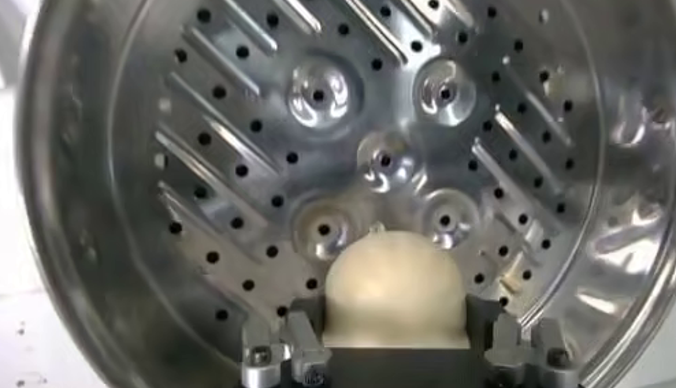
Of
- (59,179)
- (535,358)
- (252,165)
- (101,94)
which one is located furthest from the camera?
(252,165)

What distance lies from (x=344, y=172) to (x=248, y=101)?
0.204 ft

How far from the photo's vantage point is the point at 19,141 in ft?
0.547

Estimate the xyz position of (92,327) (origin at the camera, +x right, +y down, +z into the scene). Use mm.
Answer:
(-94, 51, 179)

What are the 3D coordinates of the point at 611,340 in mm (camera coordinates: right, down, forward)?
(134, 72, 207)

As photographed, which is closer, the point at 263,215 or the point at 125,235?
the point at 125,235

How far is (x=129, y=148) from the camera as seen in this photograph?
0.716 ft

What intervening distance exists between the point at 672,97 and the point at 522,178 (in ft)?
0.283

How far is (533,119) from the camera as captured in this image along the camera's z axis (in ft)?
0.843

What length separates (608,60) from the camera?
0.797 ft

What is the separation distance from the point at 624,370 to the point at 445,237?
0.112m

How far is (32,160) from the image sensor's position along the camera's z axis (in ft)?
0.554

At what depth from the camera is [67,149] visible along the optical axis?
0.184 meters

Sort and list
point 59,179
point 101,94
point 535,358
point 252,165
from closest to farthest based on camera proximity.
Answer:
1. point 535,358
2. point 59,179
3. point 101,94
4. point 252,165

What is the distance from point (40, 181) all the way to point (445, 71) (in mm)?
195

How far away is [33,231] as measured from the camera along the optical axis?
0.171 metres

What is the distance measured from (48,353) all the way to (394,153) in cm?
33.5

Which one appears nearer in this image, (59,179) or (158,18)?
(59,179)

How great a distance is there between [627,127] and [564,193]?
2.01 inches

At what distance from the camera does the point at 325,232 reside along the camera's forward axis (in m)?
0.253

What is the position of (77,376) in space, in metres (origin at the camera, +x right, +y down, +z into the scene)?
(-0.217, 0.153, 0.388)

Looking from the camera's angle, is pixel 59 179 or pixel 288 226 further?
pixel 288 226

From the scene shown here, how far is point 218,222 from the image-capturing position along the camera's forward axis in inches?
9.48
